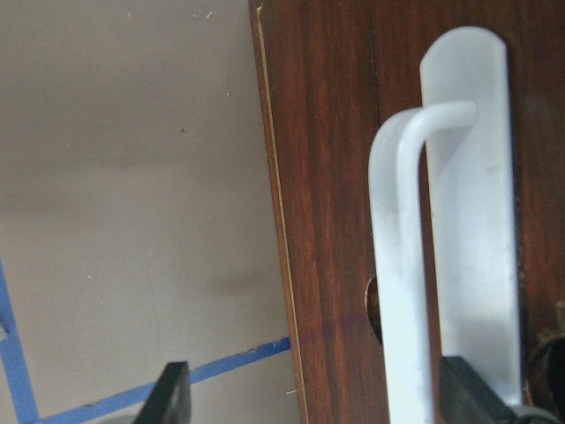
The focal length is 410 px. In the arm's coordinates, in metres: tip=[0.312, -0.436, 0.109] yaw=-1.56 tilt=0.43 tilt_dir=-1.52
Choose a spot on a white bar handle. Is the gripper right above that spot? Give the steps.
White bar handle: pixel (397, 266)
Where the gripper would land: (227, 290)
Gap right in the image ≈ 0.001 m
Gap up in the image ≈ 0.047 m
Image right, in the arm's axes = (cos(yaw), sin(yaw)) = (cos(-1.56), sin(-1.56)) = (0.011, -1.000)
Image up, in the arm's axes = (-sin(yaw), cos(yaw)) = (1.000, 0.011)
Move = gap right × image right + gap up × image up = 0.001 × (0.011, -1.000) + 0.047 × (1.000, 0.011) = (0.047, 0.000) m
Target = tip + move = (0.312, -0.436) + (0.047, 0.000) = (0.359, -0.436) m
Length of the move = √(0.047² + 0.000²) = 0.047 m
Lined up (within 0.02 m)? 0.047 ≥ 0.02, so no
